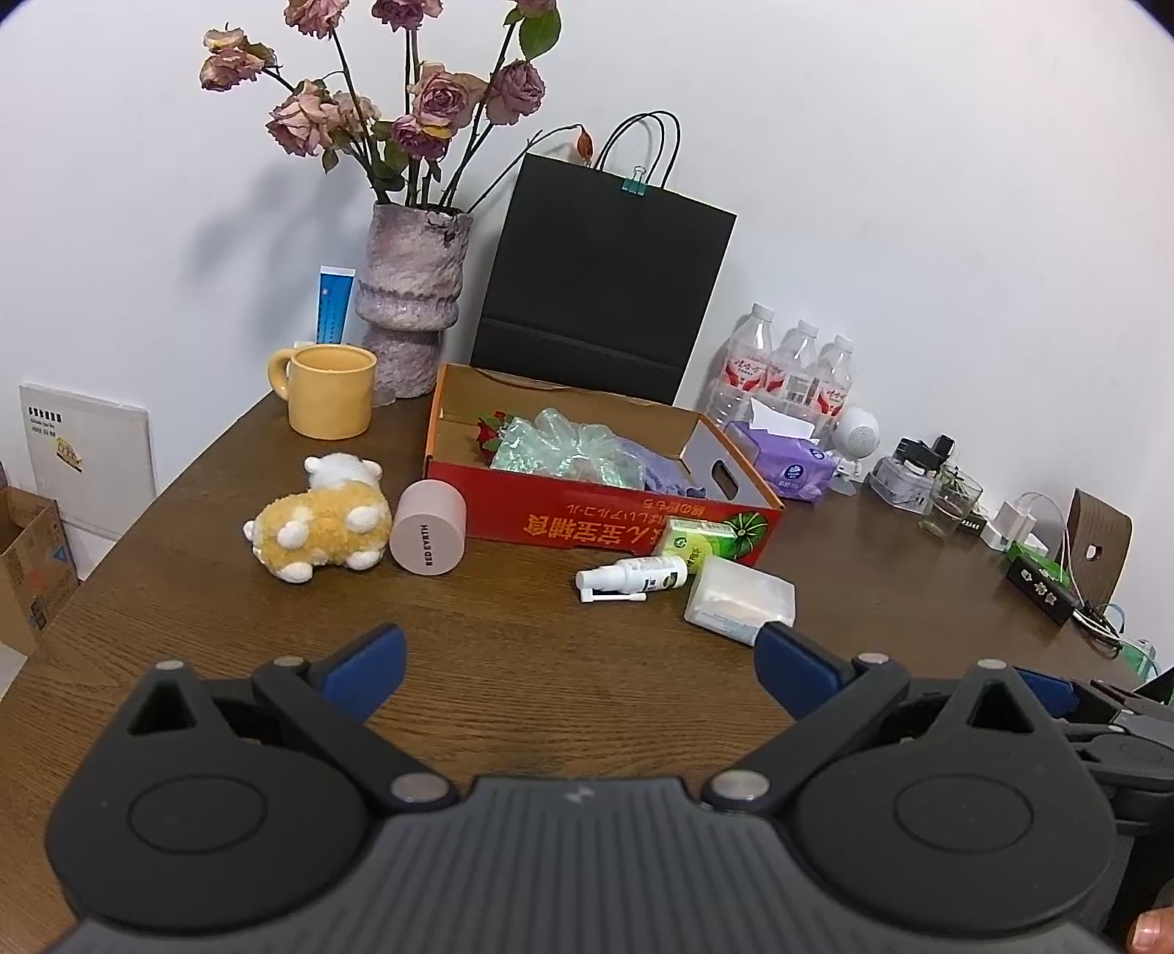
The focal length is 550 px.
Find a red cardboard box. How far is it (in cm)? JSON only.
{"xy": [588, 514], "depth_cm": 45.4}
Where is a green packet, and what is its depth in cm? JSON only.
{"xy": [694, 540], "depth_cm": 46.3}
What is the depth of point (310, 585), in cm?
34.9
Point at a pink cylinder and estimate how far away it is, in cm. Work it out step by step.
Location: (430, 536)
Edges: (422, 575), (437, 480)
Size in pixels = sqrt((437 - 422)^2 + (575 - 480)^2) = 96 px
Physical size ≈ 7.2 cm
Distance = focal length * physical size / size in pixels = 550 * 7.2 / 96 = 41.2 cm
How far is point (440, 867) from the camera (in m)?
0.044
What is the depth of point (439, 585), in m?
0.388
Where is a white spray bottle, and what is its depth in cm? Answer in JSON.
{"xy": [635, 577], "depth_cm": 42.8}
